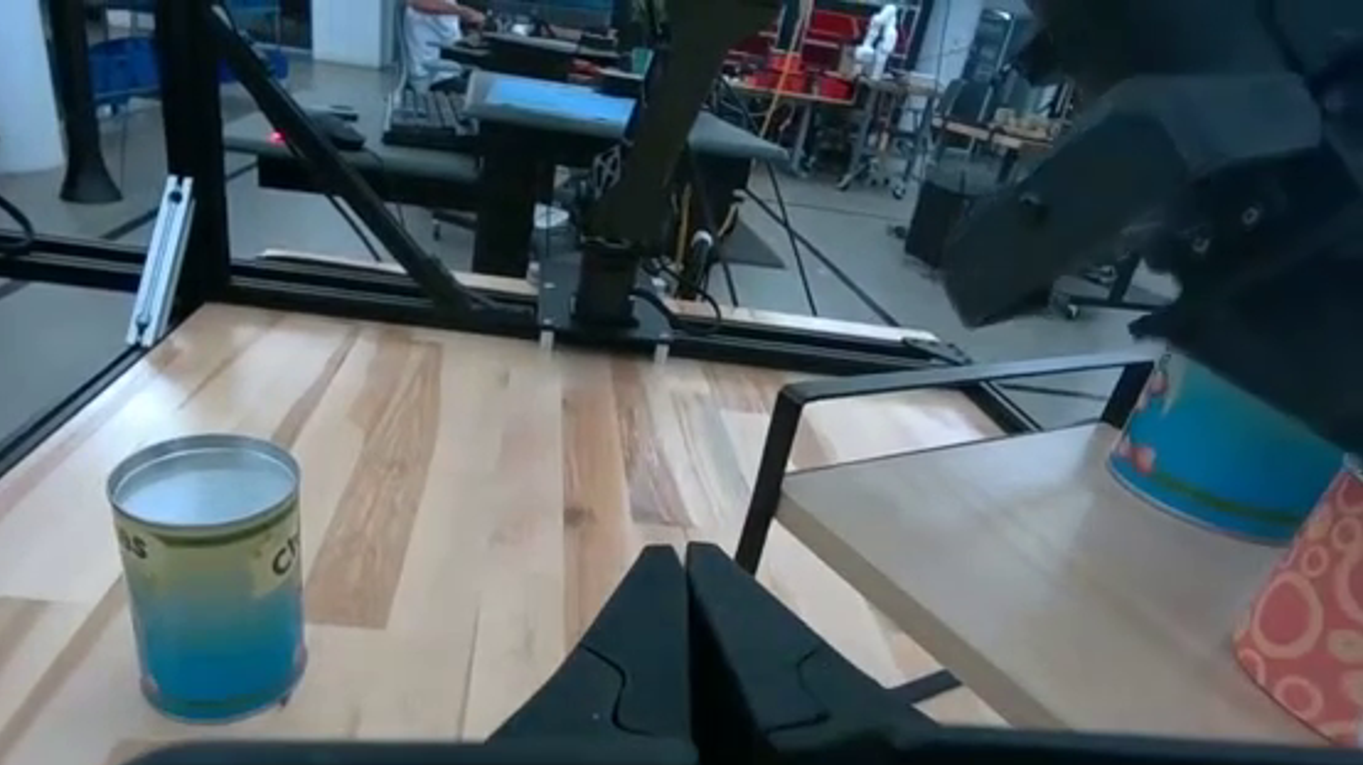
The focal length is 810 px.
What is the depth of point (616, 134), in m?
1.072
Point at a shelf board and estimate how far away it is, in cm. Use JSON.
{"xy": [1054, 586], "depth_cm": 23.2}
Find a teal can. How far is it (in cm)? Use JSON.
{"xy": [1216, 458], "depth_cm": 26.8}
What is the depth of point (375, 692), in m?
0.348
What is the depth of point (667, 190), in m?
0.662
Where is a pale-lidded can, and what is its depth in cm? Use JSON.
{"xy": [205, 507], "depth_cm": 28.7}
